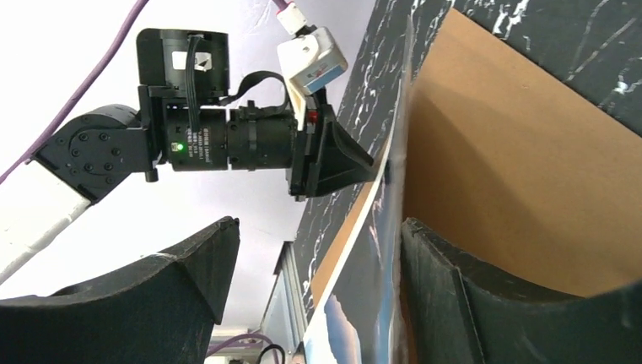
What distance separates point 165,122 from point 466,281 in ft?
0.95

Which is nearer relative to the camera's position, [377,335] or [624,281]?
[624,281]

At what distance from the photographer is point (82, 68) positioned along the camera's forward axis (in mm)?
484

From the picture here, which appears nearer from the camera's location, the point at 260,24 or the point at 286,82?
the point at 286,82

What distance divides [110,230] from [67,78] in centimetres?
25.4

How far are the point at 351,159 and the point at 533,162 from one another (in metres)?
0.18

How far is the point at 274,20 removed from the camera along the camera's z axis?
0.49 m

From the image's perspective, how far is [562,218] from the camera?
19.1 cm

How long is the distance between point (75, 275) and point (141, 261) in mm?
693

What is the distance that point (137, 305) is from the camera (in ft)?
0.24

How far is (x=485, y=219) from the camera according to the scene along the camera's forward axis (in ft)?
0.80

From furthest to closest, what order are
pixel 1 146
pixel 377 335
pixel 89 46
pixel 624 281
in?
1. pixel 1 146
2. pixel 89 46
3. pixel 377 335
4. pixel 624 281

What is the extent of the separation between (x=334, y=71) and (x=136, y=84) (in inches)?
13.53

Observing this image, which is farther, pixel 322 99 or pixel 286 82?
pixel 322 99

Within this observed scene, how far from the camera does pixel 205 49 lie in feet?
0.96

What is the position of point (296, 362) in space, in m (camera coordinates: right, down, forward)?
(-0.037, 0.275, 0.556)

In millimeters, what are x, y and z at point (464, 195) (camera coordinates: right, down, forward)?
(107, 10, 267)

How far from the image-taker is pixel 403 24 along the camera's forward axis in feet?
1.32

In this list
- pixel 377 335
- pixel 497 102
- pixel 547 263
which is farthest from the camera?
pixel 377 335

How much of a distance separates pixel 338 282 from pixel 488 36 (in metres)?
0.32

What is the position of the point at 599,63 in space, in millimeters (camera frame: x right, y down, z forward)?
(149, -63, 187)

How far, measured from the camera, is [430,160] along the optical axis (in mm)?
313

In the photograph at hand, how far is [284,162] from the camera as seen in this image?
1.115 ft
